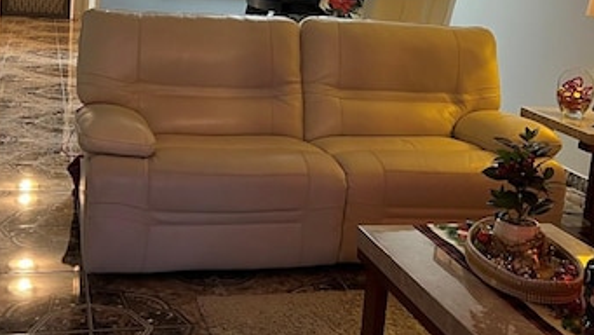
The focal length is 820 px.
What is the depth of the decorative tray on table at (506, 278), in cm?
212.1
